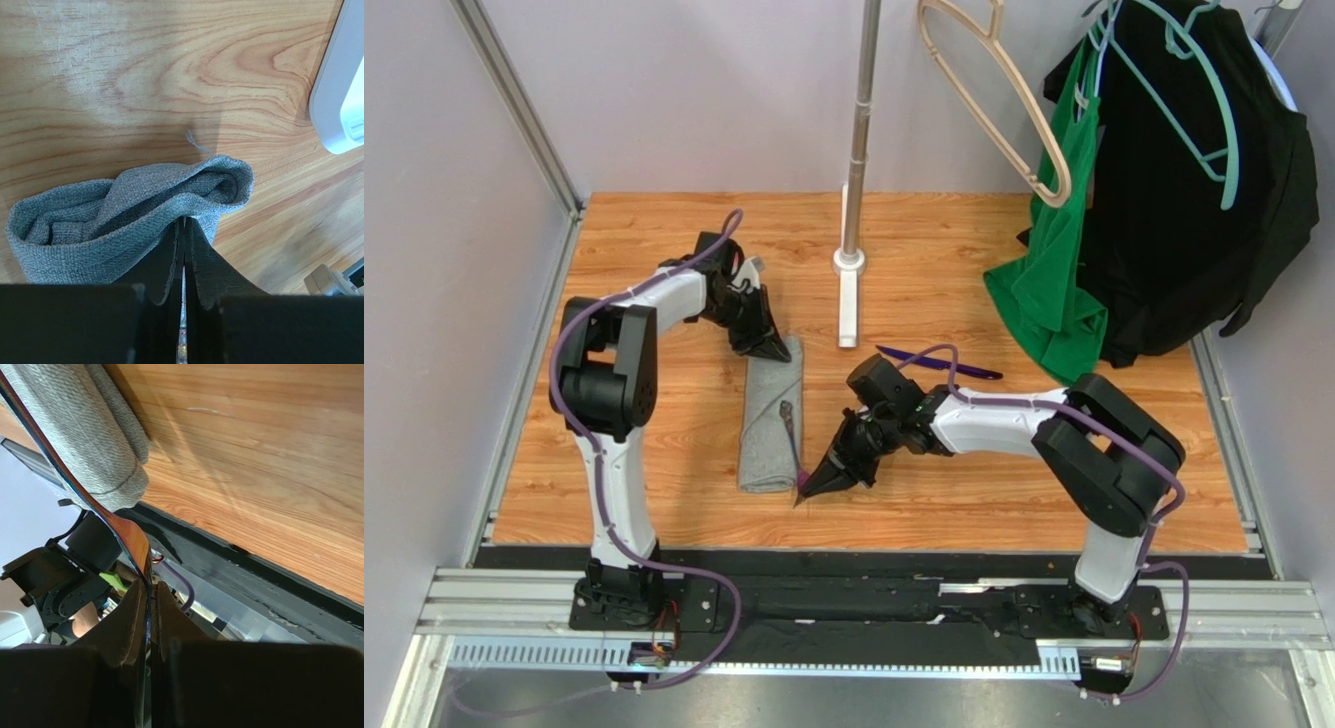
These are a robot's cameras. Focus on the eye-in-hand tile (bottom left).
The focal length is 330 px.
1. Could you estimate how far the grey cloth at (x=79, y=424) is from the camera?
about 0.113 metres
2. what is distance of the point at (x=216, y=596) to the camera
about 0.430 metres
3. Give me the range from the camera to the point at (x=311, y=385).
about 0.074 metres
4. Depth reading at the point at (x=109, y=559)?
about 0.378 metres
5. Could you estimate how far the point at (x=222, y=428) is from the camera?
about 0.109 metres
